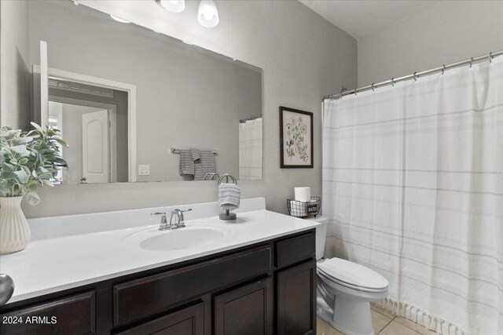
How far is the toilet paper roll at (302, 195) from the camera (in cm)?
197.3
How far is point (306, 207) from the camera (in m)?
1.967
